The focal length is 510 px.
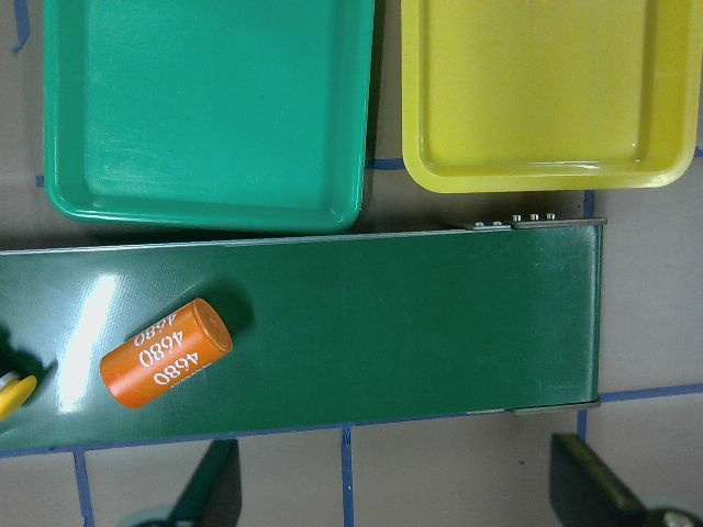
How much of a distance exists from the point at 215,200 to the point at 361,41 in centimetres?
18.1

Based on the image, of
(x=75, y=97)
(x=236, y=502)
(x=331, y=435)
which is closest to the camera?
(x=236, y=502)

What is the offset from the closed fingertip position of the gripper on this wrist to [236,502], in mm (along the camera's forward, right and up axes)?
(-18, -45, -8)

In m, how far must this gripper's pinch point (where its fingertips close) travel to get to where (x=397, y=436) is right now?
0.349

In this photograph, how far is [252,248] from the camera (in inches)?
15.14

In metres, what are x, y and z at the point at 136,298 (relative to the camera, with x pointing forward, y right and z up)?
(0.382, -0.167, -0.029)

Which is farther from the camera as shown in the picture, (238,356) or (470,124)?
(470,124)

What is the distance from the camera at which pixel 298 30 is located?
1.396ft

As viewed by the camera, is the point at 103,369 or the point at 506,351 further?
the point at 506,351

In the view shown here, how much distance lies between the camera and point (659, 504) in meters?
0.533

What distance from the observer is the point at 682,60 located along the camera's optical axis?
17.01 inches

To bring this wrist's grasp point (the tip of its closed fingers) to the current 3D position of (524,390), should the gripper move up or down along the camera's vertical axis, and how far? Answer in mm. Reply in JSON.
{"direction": "down", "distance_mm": 48}

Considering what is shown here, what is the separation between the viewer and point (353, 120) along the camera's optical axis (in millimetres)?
422

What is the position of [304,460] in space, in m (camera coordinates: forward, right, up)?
(0.484, -0.051, -0.191)

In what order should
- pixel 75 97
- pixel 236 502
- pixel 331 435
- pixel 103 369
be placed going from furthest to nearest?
pixel 331 435 > pixel 75 97 > pixel 103 369 > pixel 236 502

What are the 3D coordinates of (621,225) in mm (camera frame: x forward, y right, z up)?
(483, 251, 33)

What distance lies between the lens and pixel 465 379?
41.5 cm

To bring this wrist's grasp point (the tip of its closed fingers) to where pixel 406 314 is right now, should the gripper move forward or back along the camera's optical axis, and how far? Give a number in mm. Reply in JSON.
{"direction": "forward", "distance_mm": 244}

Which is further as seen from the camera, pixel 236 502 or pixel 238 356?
pixel 238 356

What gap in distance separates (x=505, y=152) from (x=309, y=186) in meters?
0.180

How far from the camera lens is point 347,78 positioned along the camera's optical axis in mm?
428

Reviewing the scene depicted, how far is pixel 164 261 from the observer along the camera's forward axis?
0.380m

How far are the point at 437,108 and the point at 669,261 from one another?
10.79 inches

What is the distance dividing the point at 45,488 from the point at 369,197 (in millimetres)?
398

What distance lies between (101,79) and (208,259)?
7.10 inches

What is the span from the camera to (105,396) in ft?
1.279

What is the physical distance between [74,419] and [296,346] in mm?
179
